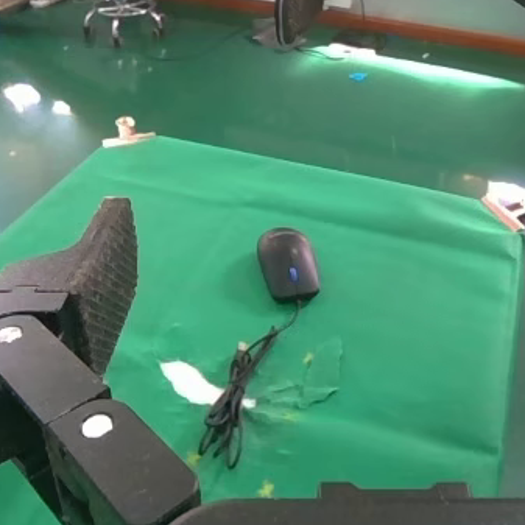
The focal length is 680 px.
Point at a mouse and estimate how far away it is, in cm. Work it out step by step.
Pixel: (288, 264)
Edges: (262, 271), (315, 258)
Apparent size = √((315 − 262)² + (271 − 258)²) = 55 px
Real size ≈ 5.7 cm
Depth = focal length × real size ÷ apparent size = 680 × 5.7 ÷ 55 = 70.5 cm
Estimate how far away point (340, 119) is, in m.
2.59
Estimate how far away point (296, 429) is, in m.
0.58
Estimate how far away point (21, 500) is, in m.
0.51
